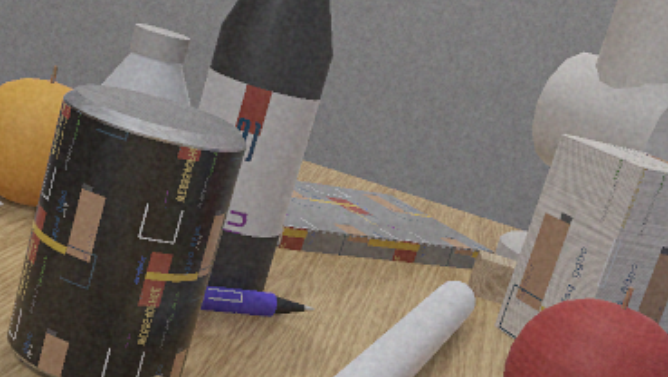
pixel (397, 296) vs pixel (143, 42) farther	pixel (397, 296)
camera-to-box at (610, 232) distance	0.64 meters
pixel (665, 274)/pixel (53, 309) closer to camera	pixel (53, 309)
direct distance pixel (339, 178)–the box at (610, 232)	0.43 meters
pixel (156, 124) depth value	0.42 meters
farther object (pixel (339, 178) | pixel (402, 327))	pixel (339, 178)
